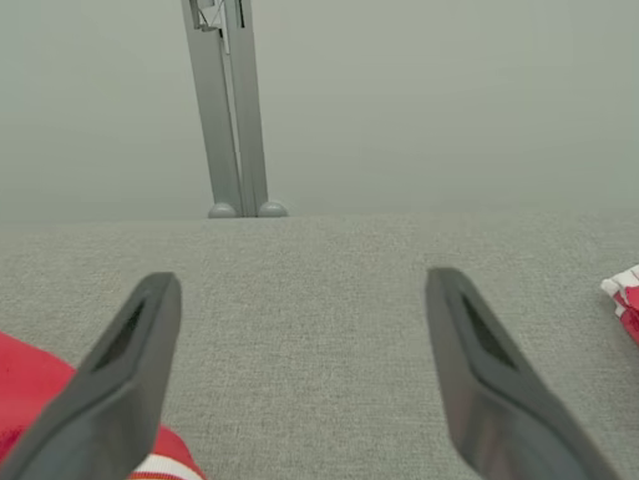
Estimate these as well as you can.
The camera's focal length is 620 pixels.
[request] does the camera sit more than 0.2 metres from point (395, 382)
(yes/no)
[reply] Yes
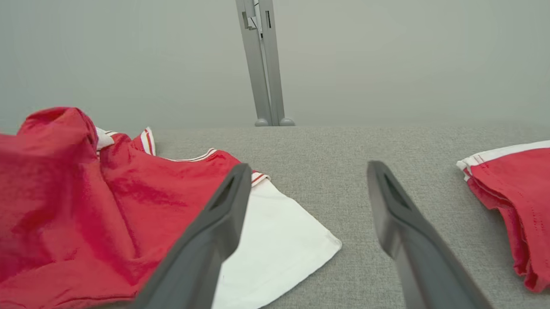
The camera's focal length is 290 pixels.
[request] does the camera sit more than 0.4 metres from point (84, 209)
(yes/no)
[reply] No
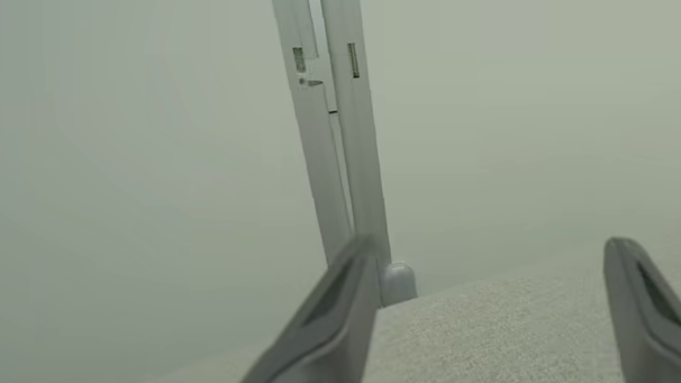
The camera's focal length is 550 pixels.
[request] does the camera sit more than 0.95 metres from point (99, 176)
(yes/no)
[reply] No
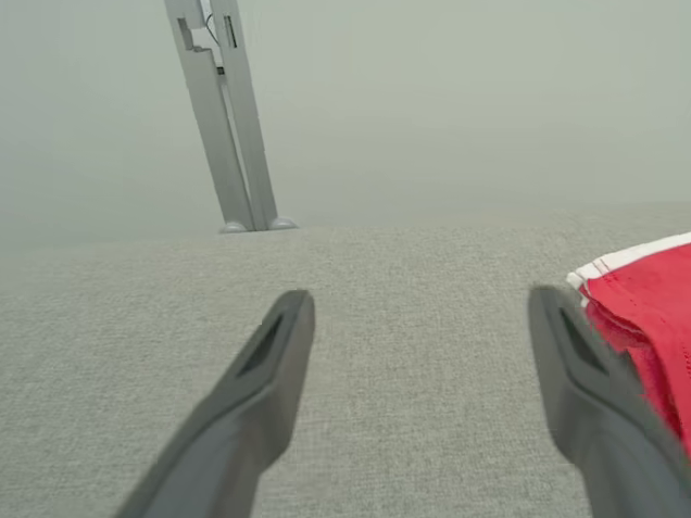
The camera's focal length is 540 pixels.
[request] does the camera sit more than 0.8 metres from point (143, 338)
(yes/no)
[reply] No
